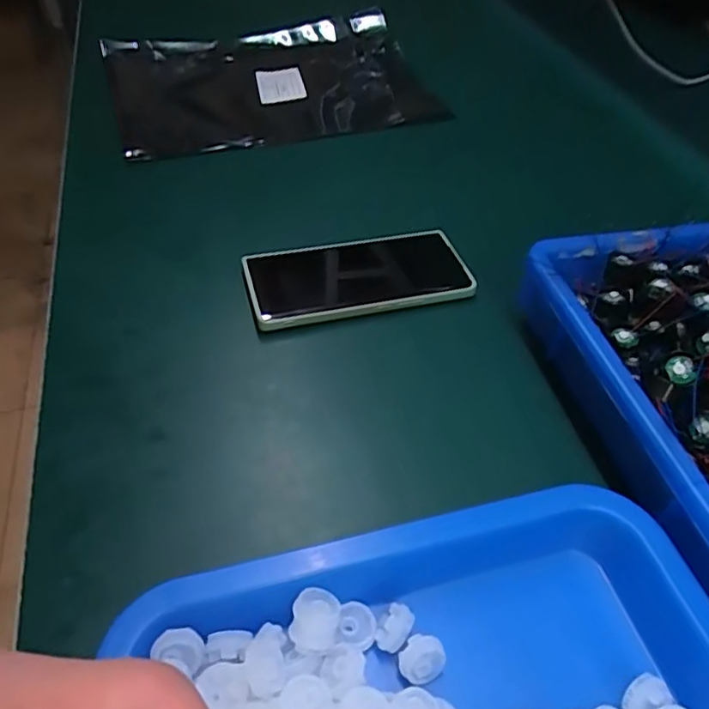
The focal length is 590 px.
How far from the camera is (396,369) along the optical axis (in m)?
0.373

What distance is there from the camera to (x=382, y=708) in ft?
0.758

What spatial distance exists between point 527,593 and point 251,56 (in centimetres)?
56.8

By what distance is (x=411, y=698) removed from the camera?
23.6cm

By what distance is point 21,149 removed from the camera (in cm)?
112.0

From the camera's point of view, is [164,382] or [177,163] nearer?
[164,382]

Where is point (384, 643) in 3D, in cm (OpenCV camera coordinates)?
(1.3, 12.6, 25.5)

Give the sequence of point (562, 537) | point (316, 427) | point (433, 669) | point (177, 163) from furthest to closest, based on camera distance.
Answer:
point (177, 163), point (316, 427), point (562, 537), point (433, 669)

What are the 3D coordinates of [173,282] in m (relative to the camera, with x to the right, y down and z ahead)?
(-0.127, -0.050, 0.412)

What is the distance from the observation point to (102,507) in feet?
1.005

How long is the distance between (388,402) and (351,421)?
0.088 feet

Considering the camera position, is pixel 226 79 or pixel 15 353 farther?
pixel 15 353

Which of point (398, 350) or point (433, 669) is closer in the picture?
point (433, 669)

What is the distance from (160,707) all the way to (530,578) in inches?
7.92

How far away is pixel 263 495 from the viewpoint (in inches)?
12.59

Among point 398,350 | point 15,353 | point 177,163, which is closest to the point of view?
point 398,350

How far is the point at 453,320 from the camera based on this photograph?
40.4 cm

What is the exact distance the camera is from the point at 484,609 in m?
0.285

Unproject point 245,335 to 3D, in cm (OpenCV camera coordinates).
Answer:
(-7.2, -1.3, 38.4)

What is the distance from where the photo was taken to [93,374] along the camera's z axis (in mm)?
357

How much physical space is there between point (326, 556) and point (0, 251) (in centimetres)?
115.0

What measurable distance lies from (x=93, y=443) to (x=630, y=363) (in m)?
0.314
